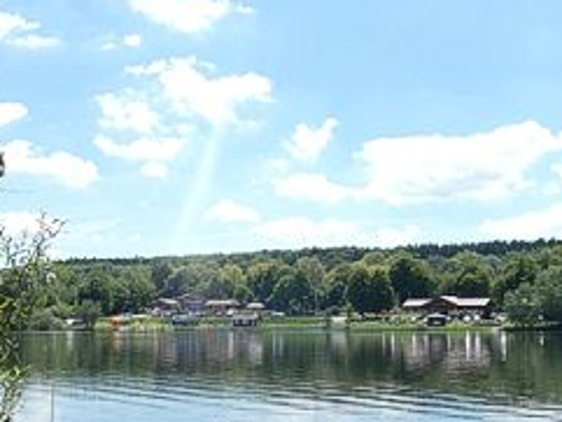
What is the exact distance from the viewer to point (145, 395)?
48.1m

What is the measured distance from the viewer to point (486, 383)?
5595 cm

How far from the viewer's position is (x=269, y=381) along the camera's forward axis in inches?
2275

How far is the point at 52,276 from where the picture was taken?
455 cm

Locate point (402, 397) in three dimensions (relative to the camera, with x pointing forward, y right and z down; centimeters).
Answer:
(4792, 610, 946)

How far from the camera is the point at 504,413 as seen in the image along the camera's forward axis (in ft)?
134

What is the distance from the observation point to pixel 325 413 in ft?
135

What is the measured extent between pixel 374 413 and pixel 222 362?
1431 inches

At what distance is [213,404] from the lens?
146 feet

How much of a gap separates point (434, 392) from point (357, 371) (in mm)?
16102

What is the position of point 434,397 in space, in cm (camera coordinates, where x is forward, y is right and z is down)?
(4786, 771, 943)

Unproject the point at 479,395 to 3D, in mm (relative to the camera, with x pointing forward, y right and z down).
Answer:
(49217, 10174, 9550)

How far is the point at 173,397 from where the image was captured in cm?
4727

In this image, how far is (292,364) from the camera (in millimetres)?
73798
